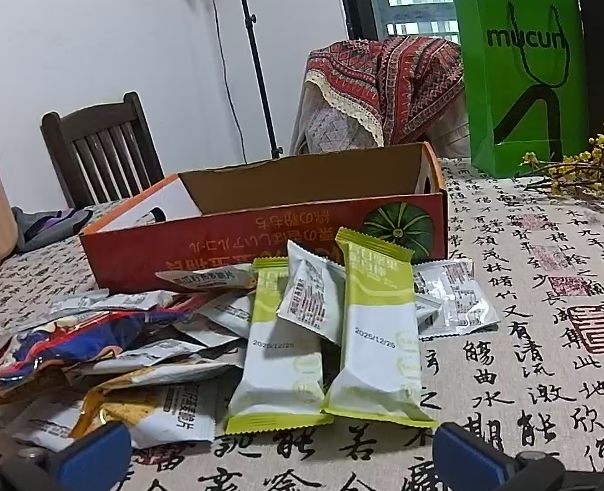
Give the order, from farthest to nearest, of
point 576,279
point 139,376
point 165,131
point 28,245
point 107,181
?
1. point 165,131
2. point 107,181
3. point 28,245
4. point 576,279
5. point 139,376

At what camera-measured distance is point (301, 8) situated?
1804 mm

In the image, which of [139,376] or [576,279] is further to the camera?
[576,279]

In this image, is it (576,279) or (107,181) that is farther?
(107,181)

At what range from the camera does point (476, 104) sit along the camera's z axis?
2.053ft

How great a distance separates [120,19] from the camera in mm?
1298

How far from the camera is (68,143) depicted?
1013mm

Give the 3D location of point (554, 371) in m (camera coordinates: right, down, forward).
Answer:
(0.148, 0.068, 0.233)

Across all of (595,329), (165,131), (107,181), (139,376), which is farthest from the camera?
(165,131)

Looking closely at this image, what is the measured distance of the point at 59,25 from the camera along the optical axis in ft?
3.37

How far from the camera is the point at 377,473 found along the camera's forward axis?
192 mm

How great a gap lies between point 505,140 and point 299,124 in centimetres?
86.0

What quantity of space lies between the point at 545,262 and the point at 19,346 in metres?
0.40

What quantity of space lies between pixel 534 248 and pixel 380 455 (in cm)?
27.5

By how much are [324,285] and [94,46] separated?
124.3 centimetres

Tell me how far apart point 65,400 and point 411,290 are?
23.7 centimetres

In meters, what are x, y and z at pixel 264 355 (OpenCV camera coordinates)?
(-0.021, 0.062, 0.256)

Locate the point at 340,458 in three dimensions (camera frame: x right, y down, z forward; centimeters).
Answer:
(1.9, 10.1, 20.5)

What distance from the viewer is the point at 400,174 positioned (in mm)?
555

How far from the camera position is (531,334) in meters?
0.27

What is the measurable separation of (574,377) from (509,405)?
49 millimetres

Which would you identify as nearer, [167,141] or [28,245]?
[28,245]

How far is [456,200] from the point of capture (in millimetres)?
542
